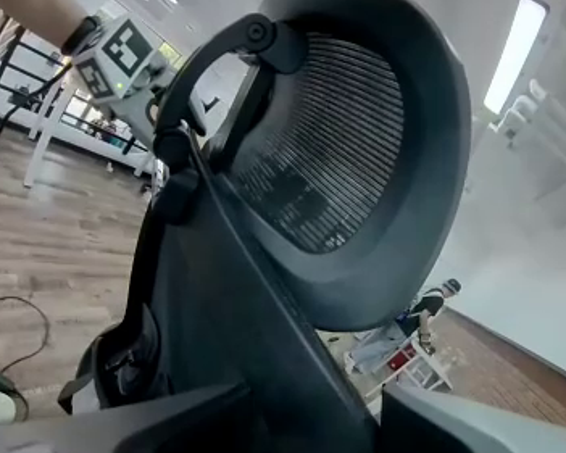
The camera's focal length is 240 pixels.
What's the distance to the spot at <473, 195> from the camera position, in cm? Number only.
315.2
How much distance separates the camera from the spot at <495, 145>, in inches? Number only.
72.1
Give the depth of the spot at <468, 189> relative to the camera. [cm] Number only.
314.5
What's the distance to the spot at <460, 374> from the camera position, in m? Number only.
1.678
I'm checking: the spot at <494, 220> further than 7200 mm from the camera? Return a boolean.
false
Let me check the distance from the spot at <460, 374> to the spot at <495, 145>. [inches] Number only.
89.5
